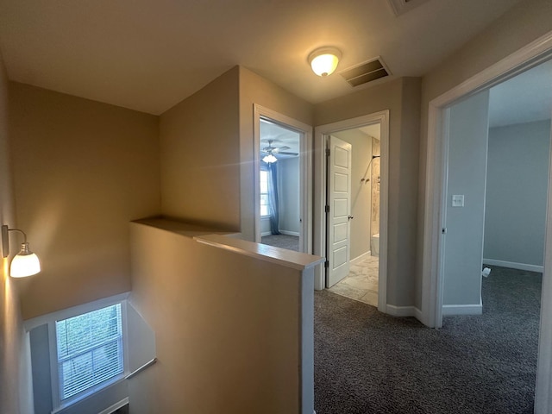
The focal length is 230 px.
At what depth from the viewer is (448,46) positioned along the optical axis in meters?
1.78

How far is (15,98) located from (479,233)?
478cm

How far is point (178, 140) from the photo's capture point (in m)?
2.78

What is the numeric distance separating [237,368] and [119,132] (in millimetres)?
2899

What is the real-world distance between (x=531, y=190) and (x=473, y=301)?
113 inches

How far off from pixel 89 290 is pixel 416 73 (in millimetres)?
4210

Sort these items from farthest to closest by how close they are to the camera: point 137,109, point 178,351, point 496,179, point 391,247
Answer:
point 496,179
point 137,109
point 391,247
point 178,351

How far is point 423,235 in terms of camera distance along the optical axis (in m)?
2.22

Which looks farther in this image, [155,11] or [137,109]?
[137,109]

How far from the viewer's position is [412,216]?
233cm

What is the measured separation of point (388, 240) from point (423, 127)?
1182 millimetres

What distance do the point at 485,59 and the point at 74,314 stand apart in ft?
14.7

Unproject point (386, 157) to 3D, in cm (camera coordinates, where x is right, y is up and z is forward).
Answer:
(117, 52, 238)

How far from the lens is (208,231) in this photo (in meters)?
2.09

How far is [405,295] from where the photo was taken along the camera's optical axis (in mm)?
2377

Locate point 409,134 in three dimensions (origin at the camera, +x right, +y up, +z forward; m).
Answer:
(1.35, 0.73, 2.28)

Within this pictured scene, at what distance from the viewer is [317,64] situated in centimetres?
184

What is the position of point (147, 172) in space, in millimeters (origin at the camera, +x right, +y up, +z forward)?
(-1723, 470, 3041)

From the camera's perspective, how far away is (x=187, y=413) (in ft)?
6.35

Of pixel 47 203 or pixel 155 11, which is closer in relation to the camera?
pixel 155 11

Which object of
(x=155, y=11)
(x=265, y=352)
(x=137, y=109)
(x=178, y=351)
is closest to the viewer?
(x=265, y=352)

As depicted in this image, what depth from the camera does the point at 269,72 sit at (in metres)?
2.15

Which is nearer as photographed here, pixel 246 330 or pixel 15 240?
pixel 246 330
